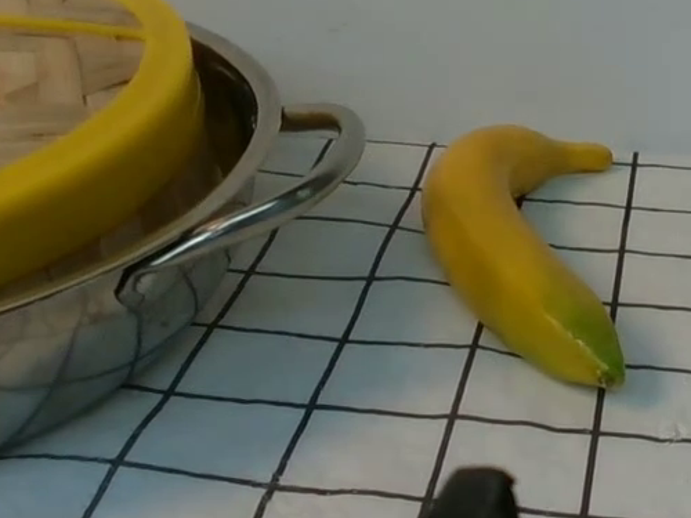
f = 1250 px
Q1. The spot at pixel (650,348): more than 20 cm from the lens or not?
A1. yep

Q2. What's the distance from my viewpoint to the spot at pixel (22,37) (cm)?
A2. 44.4 cm

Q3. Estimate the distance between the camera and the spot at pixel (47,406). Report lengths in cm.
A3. 40.7 cm

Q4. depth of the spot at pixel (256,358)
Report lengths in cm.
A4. 45.4 cm

